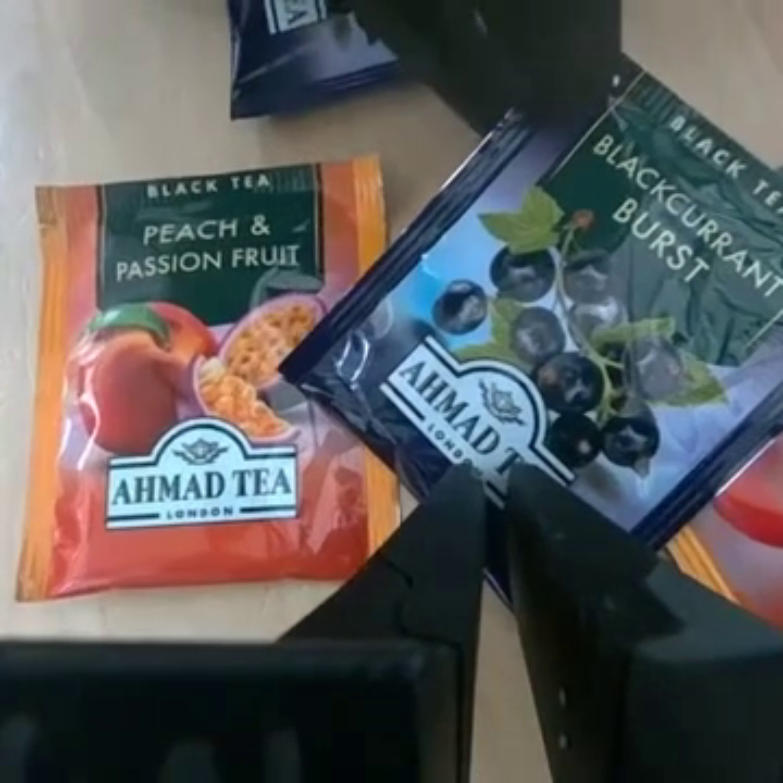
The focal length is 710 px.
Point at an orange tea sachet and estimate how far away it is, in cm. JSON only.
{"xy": [205, 486], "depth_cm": 12.1}
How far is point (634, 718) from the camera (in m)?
0.060
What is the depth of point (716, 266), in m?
0.106
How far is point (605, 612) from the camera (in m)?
0.066
